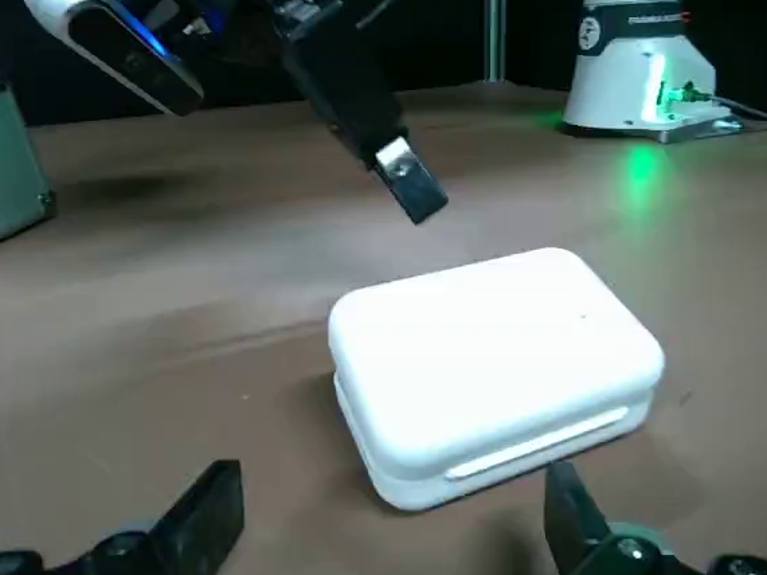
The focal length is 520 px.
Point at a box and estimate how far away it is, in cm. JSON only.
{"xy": [485, 371], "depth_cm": 16.7}
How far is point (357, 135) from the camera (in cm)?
22.7
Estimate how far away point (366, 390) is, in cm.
16.6
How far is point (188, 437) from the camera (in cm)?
20.6
